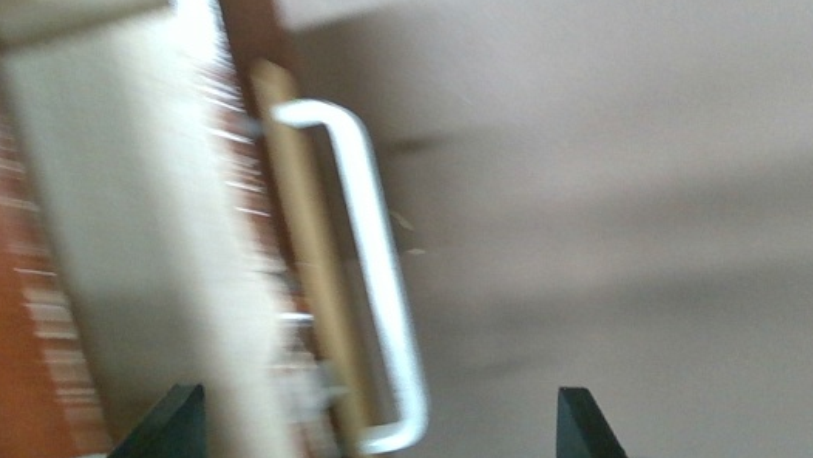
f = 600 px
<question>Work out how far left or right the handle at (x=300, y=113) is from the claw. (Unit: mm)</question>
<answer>42 mm to the left.</answer>
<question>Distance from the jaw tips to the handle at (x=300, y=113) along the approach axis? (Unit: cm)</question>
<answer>About 10.6 cm.</answer>
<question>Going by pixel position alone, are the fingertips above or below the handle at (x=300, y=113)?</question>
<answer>Below.</answer>
